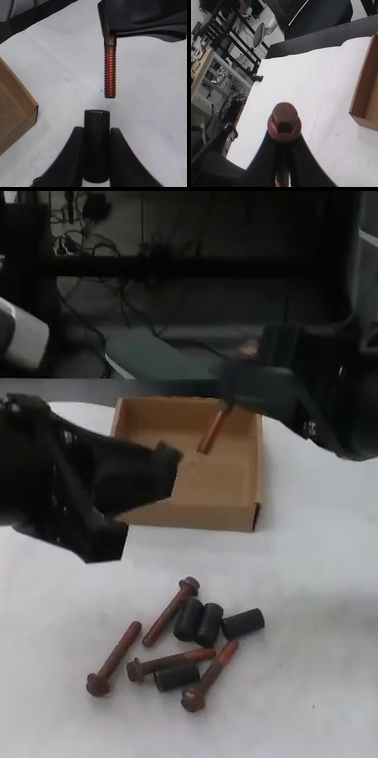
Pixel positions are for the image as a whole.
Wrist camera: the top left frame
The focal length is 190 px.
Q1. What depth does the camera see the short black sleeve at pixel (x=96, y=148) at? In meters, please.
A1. 0.107 meters

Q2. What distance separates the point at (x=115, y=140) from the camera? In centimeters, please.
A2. 10.2 centimeters

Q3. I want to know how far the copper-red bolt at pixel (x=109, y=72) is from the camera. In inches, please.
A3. 4.8 inches

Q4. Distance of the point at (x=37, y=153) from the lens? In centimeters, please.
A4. 28.6 centimeters

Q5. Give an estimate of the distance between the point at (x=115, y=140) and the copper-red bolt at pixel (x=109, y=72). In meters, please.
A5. 0.043 meters

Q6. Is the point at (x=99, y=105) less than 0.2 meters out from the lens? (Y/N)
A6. N

